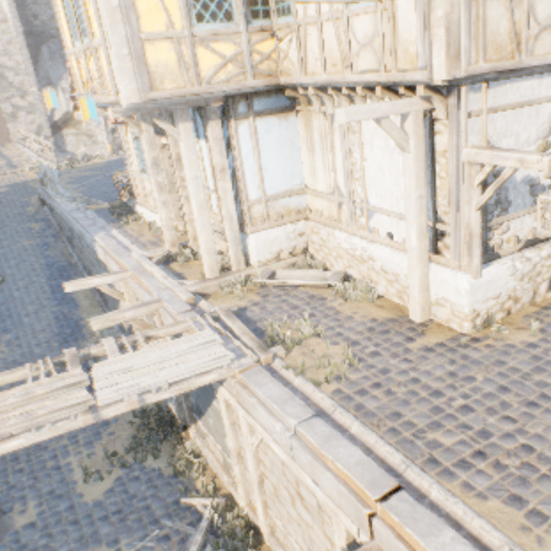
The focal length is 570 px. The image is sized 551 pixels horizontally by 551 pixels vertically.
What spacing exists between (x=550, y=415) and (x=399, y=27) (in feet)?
18.7

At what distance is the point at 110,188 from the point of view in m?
25.4

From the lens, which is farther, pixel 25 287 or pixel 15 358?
pixel 25 287

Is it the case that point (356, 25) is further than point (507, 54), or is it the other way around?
point (356, 25)

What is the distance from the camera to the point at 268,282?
12099 millimetres

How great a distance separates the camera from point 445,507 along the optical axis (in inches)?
224

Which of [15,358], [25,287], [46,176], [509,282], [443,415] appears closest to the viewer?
[443,415]

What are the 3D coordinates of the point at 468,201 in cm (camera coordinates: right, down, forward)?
(299, -114, 847)

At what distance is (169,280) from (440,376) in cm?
676

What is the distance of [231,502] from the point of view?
11.0 m

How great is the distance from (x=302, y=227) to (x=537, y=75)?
19.5 feet

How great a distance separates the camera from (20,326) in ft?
64.1

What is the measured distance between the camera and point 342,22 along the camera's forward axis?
30.1 feet

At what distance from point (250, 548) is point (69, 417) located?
13.1 feet

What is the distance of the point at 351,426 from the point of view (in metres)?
7.21

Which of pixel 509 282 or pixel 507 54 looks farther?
pixel 509 282

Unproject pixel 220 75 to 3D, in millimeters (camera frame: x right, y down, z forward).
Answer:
(-968, -3727, 10892)

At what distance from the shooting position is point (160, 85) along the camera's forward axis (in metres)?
10.5

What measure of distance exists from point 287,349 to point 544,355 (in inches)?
160

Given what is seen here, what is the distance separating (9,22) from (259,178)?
142ft

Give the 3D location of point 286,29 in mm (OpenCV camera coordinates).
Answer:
(251, -4583, 10759)

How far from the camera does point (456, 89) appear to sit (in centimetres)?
812

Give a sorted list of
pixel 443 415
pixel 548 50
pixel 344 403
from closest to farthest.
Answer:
pixel 443 415 → pixel 344 403 → pixel 548 50
